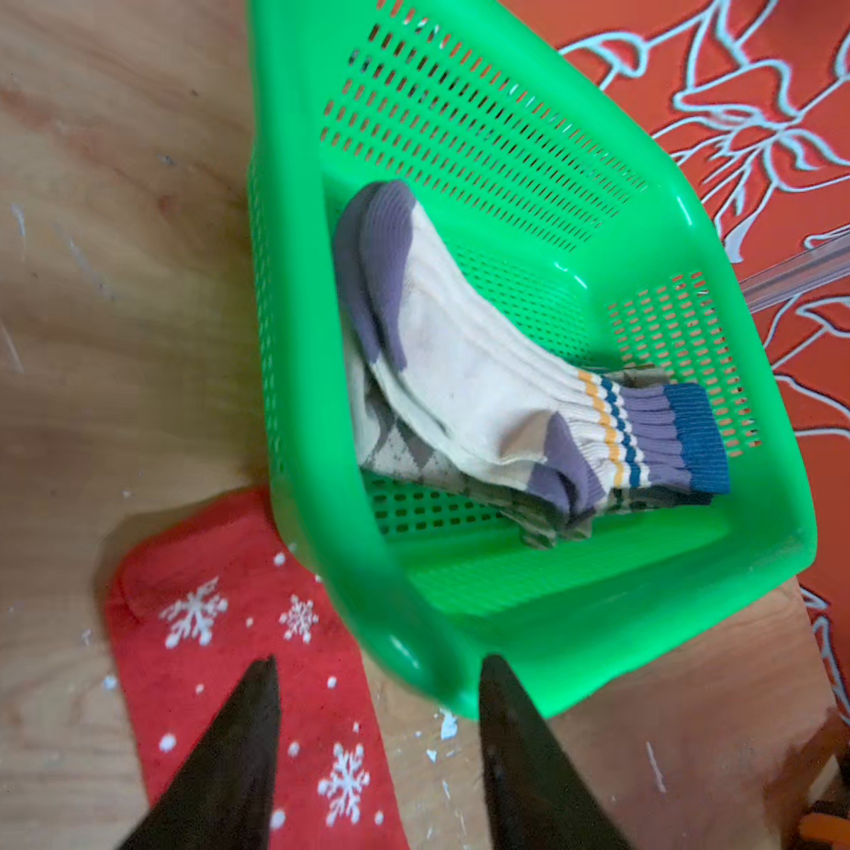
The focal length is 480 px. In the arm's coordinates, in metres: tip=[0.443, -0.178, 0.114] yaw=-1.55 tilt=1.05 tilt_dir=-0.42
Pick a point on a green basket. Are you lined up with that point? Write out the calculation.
Green basket: pixel (428, 93)
Spot straight below the gripper: (215, 667)
Error right in the picture ≈ 0.049 m
Error up in the picture ≈ 0.235 m
Picture right, in the arm's axes = (cos(yaw), sin(yaw)) = (cos(-1.55), sin(-1.55)) = (0.021, -1.000)
Picture up, in the arm's axes = (-sin(yaw), cos(yaw)) = (1.000, 0.021)
Move = error right × picture right + error up × picture up = 0.049 × (0.021, -1.000) + 0.235 × (1.000, 0.021) = (0.236, -0.044) m
Target = tip + move = (0.443, -0.178) + (0.236, -0.044) = (0.679, -0.222) m
Distance to move = √(0.236² + (-0.044)²) = 0.240 m
Lined up (within 0.02 m)? 0.240 ≥ 0.02, so no
